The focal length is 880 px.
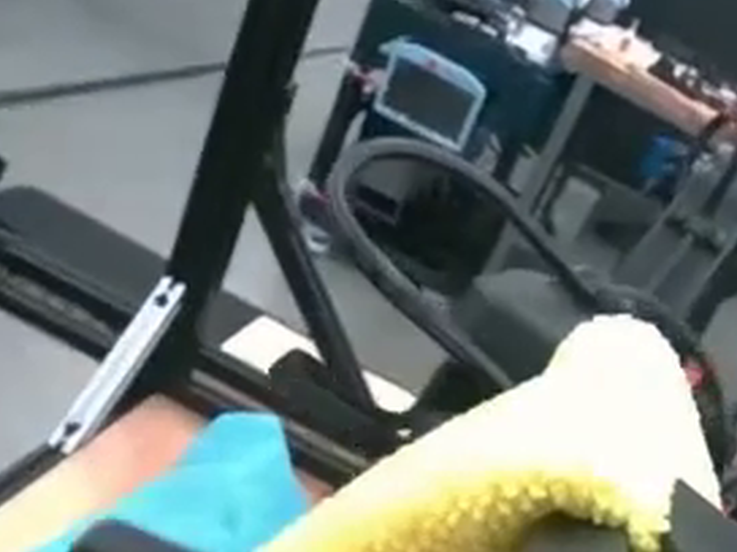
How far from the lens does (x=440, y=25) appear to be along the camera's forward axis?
250.3 centimetres

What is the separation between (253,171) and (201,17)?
12.650ft

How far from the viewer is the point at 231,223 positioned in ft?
2.307

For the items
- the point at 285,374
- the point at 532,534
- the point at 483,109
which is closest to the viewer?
the point at 532,534

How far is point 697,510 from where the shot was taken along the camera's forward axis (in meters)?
0.087

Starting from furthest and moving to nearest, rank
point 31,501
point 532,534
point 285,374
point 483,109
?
point 483,109 > point 285,374 > point 31,501 > point 532,534

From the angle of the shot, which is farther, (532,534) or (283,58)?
(283,58)

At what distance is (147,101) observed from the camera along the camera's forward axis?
11.030ft

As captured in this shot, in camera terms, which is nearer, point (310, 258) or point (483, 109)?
point (310, 258)

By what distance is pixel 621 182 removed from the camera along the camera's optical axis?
3.248 metres

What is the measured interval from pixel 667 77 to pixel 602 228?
2.297 feet

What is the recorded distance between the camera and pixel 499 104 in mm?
2505

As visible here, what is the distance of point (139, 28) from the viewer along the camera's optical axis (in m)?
3.909

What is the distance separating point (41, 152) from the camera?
9.163 feet

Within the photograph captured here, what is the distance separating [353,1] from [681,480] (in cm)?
399.3

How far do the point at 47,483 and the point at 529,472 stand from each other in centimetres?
62.4

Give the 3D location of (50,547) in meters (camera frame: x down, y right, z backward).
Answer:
(0.174, -0.196, -0.592)

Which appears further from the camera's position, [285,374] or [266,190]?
[285,374]

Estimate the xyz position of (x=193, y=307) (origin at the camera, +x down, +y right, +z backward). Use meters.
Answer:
(0.027, -0.132, -0.738)

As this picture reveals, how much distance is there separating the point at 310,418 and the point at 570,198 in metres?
2.674

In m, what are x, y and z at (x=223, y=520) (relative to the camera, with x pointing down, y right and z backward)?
(0.170, -0.097, -0.624)

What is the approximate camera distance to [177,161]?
10.024ft

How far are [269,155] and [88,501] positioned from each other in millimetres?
275
